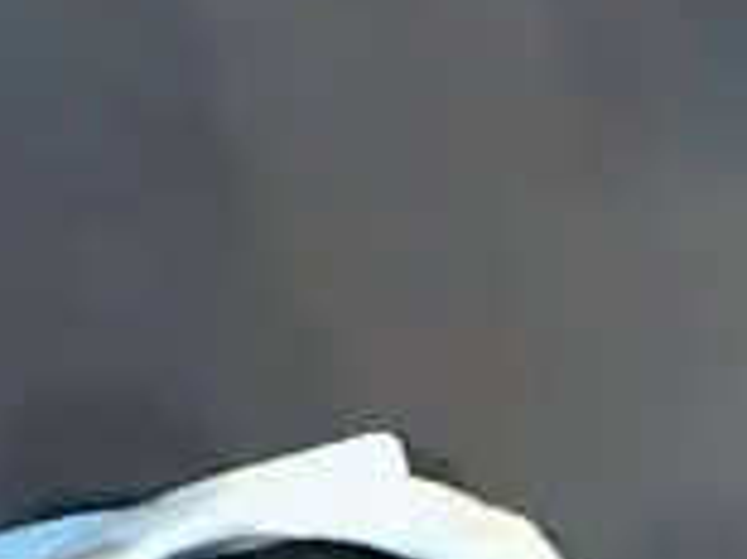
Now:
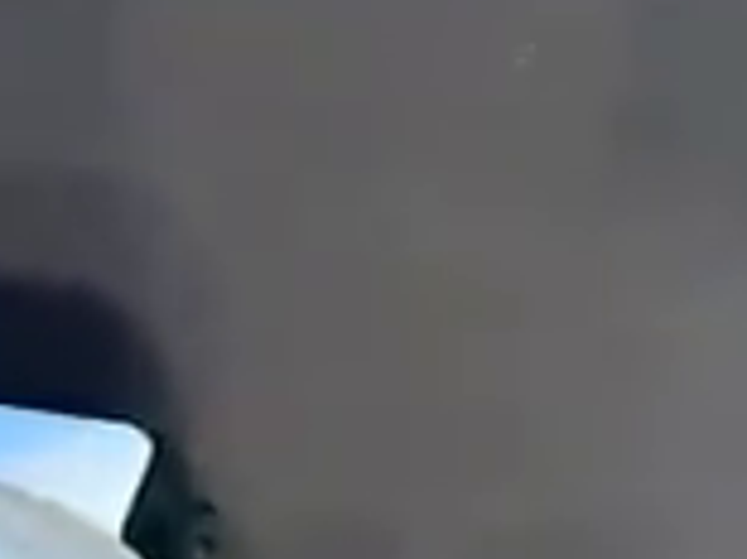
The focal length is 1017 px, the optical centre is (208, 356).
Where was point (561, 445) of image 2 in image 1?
[636, 334]
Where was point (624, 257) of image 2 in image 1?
[620, 195]
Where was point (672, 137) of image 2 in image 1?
[616, 101]
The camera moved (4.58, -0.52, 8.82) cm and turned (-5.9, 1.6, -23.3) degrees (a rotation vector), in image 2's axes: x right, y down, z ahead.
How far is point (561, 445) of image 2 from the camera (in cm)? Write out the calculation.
In image 1: (636, 334)
Lens distortion: too large to triangulate
Depth by eye ≈ 21.5 cm
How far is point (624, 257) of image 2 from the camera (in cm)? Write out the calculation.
In image 1: (620, 195)
Lens distortion: too large to triangulate
Depth by eye ≈ 21.8 cm
